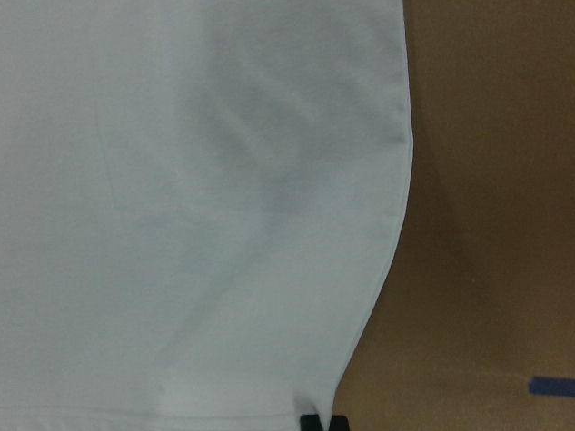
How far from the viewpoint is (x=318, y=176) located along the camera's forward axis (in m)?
0.228

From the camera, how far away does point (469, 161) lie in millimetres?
209

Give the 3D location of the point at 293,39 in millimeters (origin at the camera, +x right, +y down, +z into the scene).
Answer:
(3, -93, 222)

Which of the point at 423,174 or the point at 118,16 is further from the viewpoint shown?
the point at 118,16

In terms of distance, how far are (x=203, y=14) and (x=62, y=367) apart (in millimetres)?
233

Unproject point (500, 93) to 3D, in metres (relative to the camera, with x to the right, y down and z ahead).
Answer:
(0.103, -0.059, 0.203)

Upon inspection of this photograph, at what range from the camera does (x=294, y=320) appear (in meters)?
0.223

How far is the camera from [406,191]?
218mm

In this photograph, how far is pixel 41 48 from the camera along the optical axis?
0.855 feet

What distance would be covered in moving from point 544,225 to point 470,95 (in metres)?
0.073

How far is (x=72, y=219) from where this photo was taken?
268 millimetres

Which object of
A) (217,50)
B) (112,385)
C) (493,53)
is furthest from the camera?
(112,385)

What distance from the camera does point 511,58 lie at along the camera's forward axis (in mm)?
201

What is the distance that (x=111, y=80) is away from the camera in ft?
0.820

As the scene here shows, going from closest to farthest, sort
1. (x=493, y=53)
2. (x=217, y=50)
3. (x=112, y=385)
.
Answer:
(x=493, y=53) → (x=217, y=50) → (x=112, y=385)

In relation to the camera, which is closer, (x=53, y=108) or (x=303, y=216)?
(x=303, y=216)

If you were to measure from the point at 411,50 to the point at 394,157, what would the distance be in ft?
0.176

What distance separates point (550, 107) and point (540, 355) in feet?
0.400

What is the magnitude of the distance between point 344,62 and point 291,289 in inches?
4.84

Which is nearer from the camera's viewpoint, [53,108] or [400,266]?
[400,266]

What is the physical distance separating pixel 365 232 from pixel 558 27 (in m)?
0.132

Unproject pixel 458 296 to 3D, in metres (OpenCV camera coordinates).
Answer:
(0.088, 0.042, 0.216)

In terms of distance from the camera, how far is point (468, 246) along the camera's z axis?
0.698 ft
